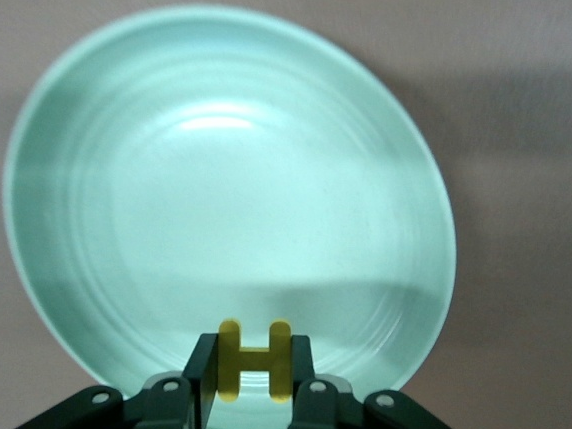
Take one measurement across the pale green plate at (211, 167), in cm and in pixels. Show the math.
Physical size ≈ 18.8 cm
Opposite edges: (4, 197), (449, 205)
Size in pixels = √((449 - 4)² + (205 - 197)²) = 445 px
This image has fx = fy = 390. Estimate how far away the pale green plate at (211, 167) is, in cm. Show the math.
Depth = focal length · physical size / size in pixels = 390 · 18.8 / 445 = 16.5 cm
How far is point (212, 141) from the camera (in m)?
0.172
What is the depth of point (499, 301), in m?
0.178
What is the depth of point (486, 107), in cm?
15.2
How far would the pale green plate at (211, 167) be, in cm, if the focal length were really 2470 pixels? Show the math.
Depth = focal length · physical size / size in pixels = 2470 · 18.8 / 445 = 104.4 cm
